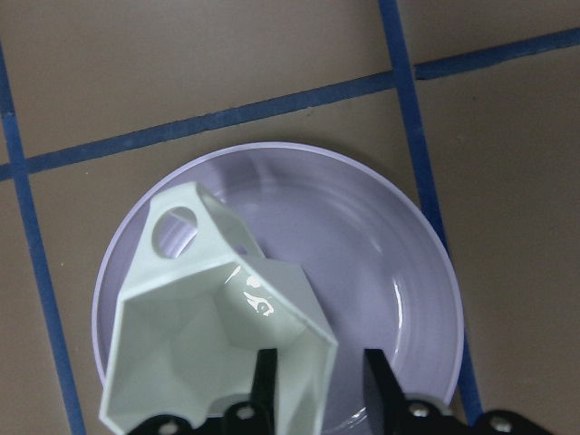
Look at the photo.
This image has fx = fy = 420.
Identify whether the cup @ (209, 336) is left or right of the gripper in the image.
Left.
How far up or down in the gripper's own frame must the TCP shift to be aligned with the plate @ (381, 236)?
Up: 4.1 cm.
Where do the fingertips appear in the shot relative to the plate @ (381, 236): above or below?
Below.
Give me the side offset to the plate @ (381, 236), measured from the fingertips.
Right: 3.6 cm.
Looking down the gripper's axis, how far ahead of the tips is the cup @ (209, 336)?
5.7 cm.
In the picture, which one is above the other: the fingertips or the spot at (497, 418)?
The fingertips.
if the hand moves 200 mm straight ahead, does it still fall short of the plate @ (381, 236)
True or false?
False.
